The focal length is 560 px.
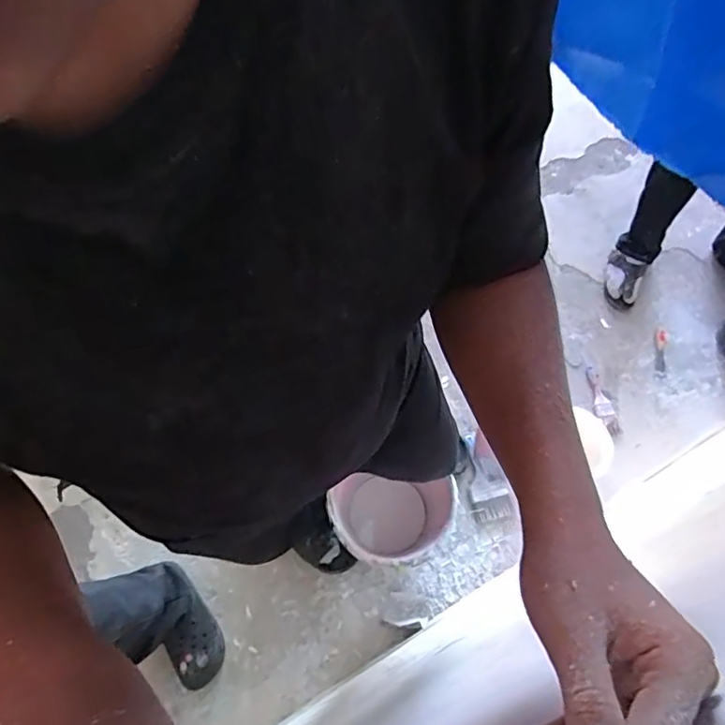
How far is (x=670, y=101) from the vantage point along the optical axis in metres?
0.848

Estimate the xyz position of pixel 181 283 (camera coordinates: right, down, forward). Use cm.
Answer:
(-7.4, -3.2, 22.5)

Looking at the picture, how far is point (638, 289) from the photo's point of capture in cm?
154.6

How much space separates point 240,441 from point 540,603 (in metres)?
0.178

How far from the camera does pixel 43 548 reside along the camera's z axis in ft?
1.105

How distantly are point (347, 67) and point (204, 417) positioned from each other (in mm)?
178

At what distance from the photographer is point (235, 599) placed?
4.177 ft

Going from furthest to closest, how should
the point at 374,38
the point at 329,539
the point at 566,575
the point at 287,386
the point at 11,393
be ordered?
the point at 329,539
the point at 287,386
the point at 566,575
the point at 11,393
the point at 374,38

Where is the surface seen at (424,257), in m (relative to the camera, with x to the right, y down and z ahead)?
(0.033, -0.055, 0.292)

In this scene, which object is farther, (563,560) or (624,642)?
(563,560)

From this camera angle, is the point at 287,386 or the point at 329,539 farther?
the point at 329,539

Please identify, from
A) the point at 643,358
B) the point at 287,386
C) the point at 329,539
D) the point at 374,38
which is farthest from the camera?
the point at 643,358

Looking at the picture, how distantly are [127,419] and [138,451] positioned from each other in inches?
1.11

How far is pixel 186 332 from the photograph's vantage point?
9.60 inches

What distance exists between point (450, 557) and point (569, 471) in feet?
3.574

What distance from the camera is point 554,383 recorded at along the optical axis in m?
0.357

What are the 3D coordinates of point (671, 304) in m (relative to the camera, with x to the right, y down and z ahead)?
(0.880, -0.164, 1.584)

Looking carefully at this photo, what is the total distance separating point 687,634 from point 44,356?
0.291 metres

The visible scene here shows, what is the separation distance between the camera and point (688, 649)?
0.230m

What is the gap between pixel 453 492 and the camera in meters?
1.196

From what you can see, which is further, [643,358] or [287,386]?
[643,358]

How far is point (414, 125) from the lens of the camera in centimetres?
22.9

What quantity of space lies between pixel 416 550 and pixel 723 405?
96.4 cm
